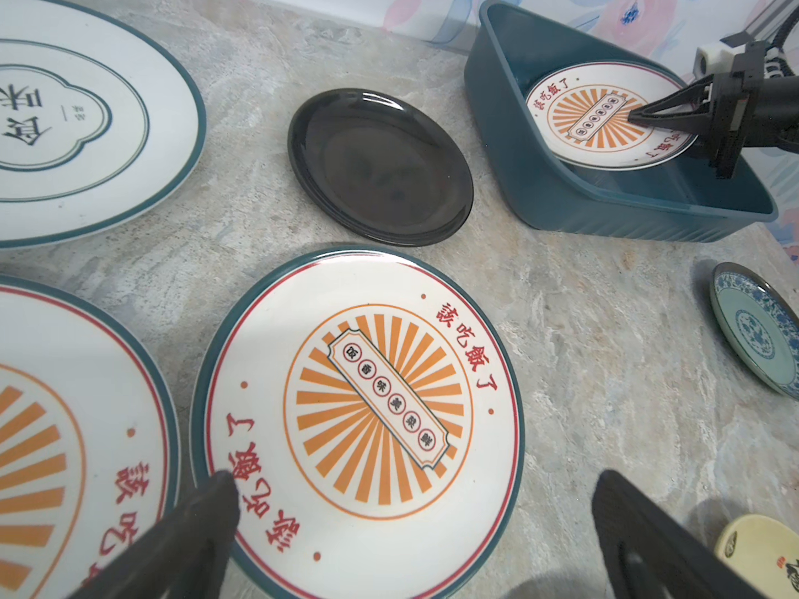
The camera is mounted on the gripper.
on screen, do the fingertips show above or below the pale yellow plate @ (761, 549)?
In the photo, the fingertips are above the pale yellow plate @ (761, 549).

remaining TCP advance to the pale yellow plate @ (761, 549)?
9.5 cm from the fingertips.

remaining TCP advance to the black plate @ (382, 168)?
24.4 cm from the fingertips.

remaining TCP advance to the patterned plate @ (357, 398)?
9.6 cm from the fingertips.

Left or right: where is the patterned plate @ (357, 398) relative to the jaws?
Left, judging by the image.

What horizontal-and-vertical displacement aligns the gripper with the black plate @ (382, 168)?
Go 3.2 cm left and 2.4 cm up.

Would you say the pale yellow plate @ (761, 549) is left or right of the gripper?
Right!

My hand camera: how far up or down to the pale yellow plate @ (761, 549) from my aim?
It's 20.4 cm down.

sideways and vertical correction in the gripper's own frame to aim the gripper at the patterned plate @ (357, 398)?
Move 3.6 cm left and 6.6 cm down.

